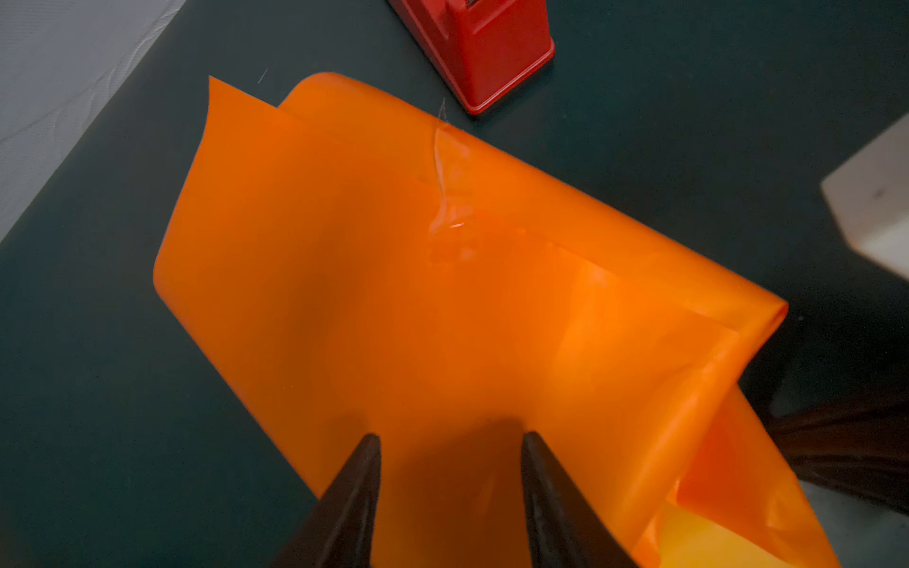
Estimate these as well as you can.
Question: For alignment with the red tape dispenser, how much vertical motion in the tool frame does the gripper need? Tell me briefly.
Answer: Roughly 11.5 centimeters up.

Question: Should the jaws be shifted right to match up with the red tape dispenser? Answer yes or no.
Answer: Yes.

Question: Determine if the end effector, advanced 29 centimeters along its pointing direction, would still be short of the red tape dispenser. Answer yes or no.
Answer: No.

